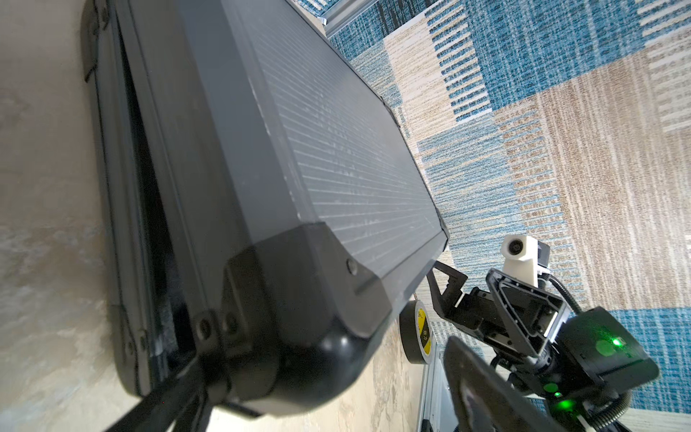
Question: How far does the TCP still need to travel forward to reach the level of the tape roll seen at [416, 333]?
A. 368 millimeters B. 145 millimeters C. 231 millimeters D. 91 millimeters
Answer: C

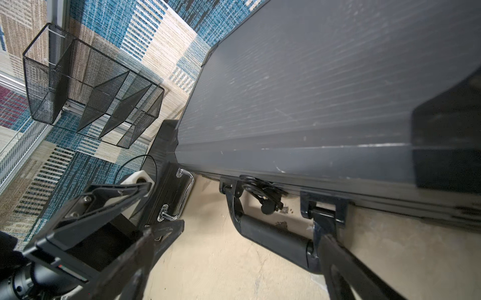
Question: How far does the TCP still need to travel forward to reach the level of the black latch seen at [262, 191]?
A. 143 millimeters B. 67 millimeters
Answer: B

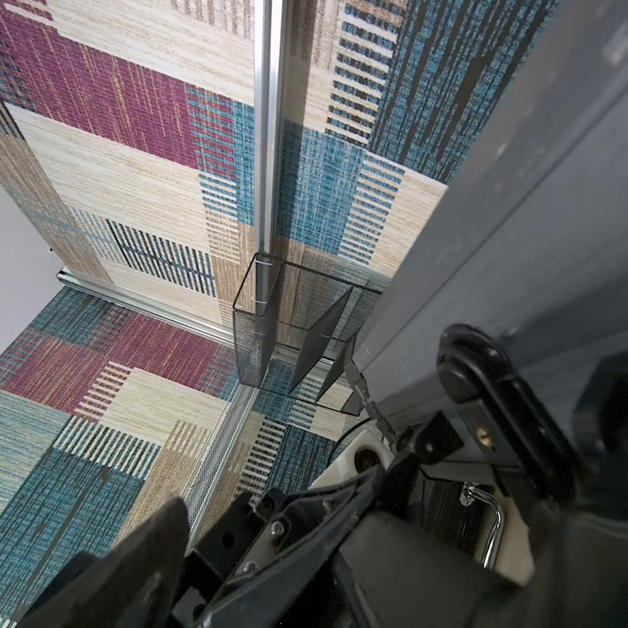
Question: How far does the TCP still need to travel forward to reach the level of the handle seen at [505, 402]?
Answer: 15 millimeters

